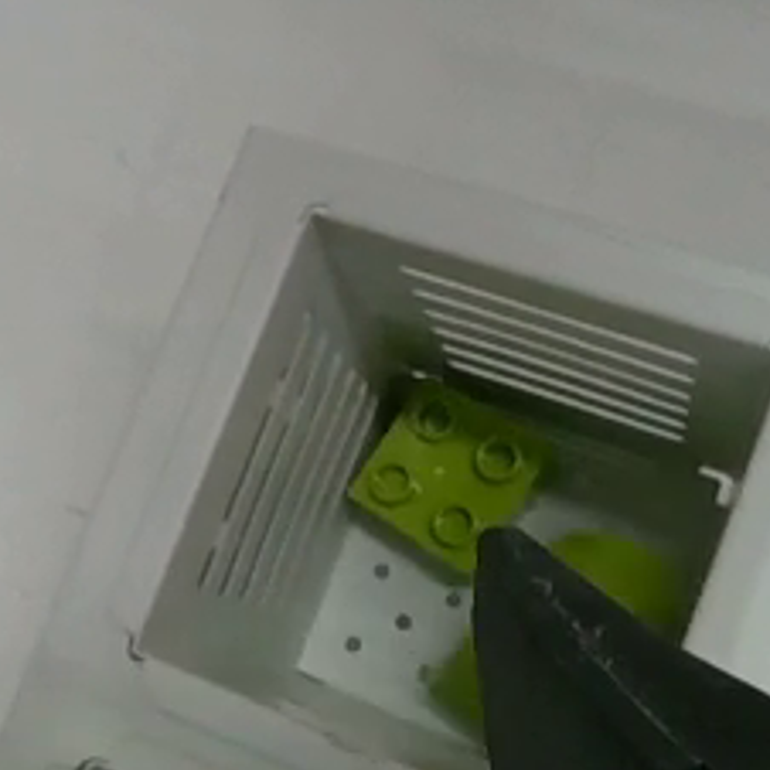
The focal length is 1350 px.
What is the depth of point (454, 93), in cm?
35.2
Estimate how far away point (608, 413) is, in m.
0.262
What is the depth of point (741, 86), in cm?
33.2
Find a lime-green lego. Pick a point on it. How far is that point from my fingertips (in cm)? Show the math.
Where the fingertips would meet: pixel (211, 562), depth ≈ 14.9 cm
Lime-green lego: pixel (451, 471), depth ≈ 28.4 cm
Forward = object depth - fingertip depth = 28.4 - 14.9 = 13.5 cm
Right of the fingertips ≈ 4.6 cm
Down from the fingertips ≈ -0.2 cm
Distance = √(forward² + right² + down²) = √(13.5² + 4.6² + (-0.2)²) = 14.3 cm
